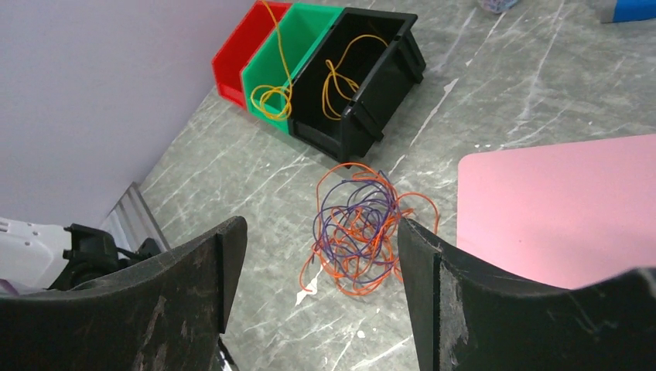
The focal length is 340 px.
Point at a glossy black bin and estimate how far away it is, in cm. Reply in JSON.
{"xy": [386, 69], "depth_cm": 37.6}
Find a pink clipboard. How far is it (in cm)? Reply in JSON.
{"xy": [556, 201], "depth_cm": 29.0}
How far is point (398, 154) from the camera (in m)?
0.399
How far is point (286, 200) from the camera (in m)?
0.465
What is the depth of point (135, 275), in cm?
8.2
